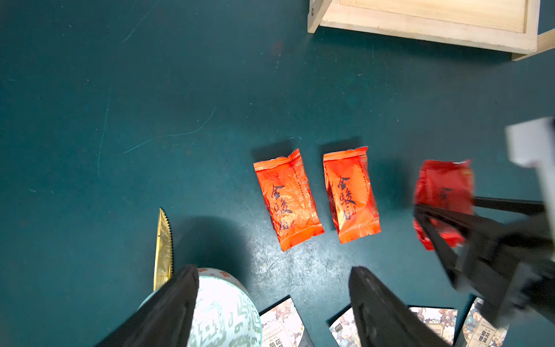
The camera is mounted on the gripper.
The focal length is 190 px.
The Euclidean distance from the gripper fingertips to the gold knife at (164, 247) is 7 in.
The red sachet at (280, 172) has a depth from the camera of 8 in.
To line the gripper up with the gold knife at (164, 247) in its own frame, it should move 5 in to the left and 3 in down.
